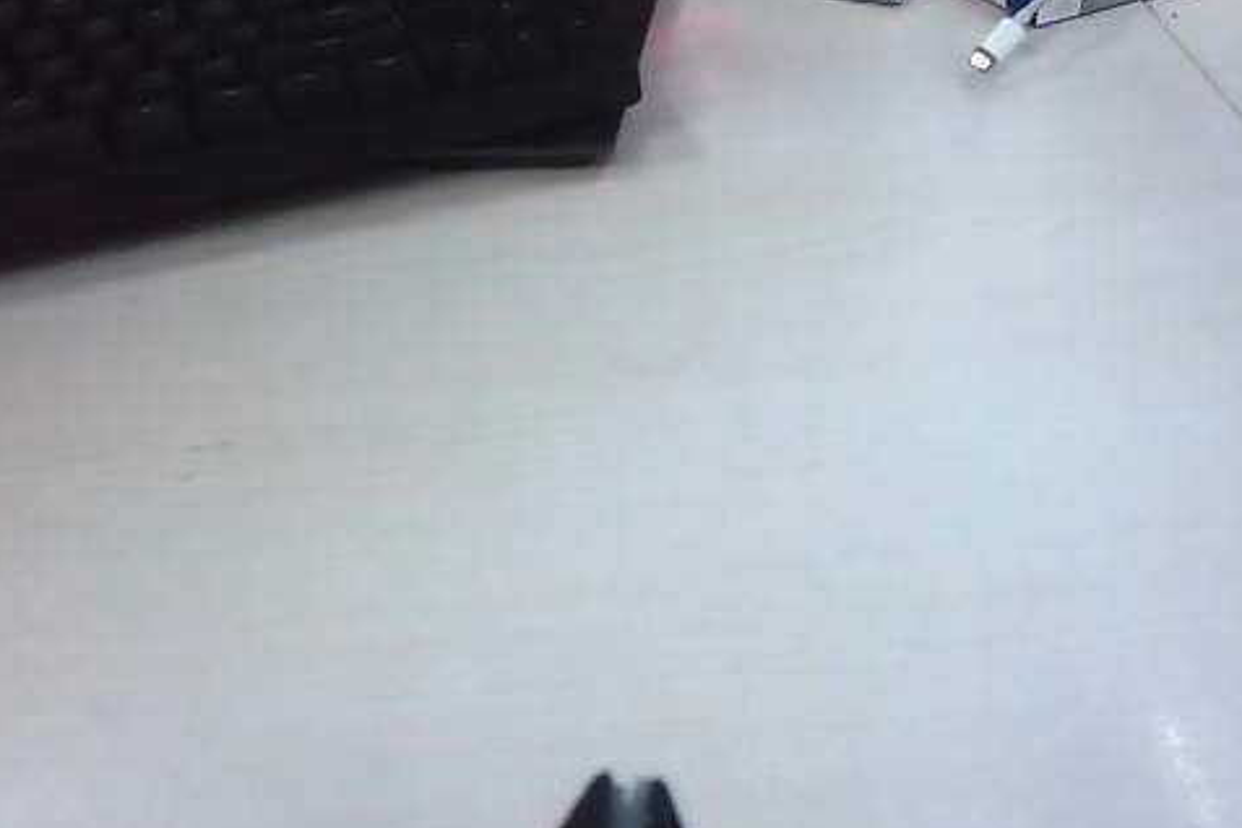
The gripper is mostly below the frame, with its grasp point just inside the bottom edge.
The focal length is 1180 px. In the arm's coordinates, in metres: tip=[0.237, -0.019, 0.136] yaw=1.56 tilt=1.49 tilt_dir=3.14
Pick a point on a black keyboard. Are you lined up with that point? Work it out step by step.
Black keyboard: at (227, 48)
Spot straight below the gripper: below the image
Gap right in the image ~ -0.165 m
Gap up in the image ~ 0.309 m
Image right, in the arm's axes = (cos(yaw), sin(yaw)) = (cos(1.56), sin(1.56)) = (0.011, 1.000)
Image up, in the arm's axes = (-sin(yaw), cos(yaw)) = (-1.000, 0.011)
Move = gap right * image right + gap up * image up = -0.165 * (0.011, 1.000) + 0.309 * (-1.000, 0.011) = (-0.311, -0.162) m
Target = tip + move = (0.237, -0.019) + (-0.311, -0.162) = (-0.074, -0.181) m
Distance to move = sqrt((-0.311)**2 + (-0.162)**2) = 0.351 m
Lined up (within 0.02 m)? 0.351 >= 0.02, so no
